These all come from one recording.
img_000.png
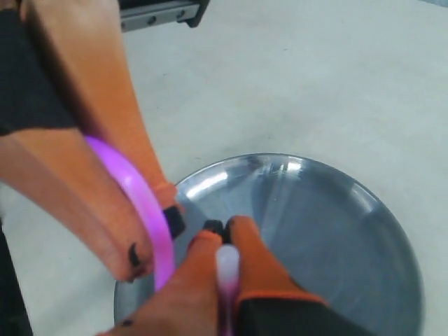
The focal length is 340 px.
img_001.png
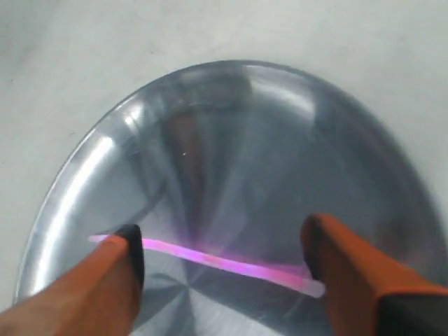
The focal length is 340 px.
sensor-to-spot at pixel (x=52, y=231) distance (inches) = 8.7
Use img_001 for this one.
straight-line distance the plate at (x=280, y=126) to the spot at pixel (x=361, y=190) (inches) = 1.9
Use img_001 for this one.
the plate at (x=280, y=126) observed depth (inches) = 6.9
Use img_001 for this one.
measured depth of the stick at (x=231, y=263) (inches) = 6.6
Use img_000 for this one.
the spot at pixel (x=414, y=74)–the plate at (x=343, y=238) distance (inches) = 10.6
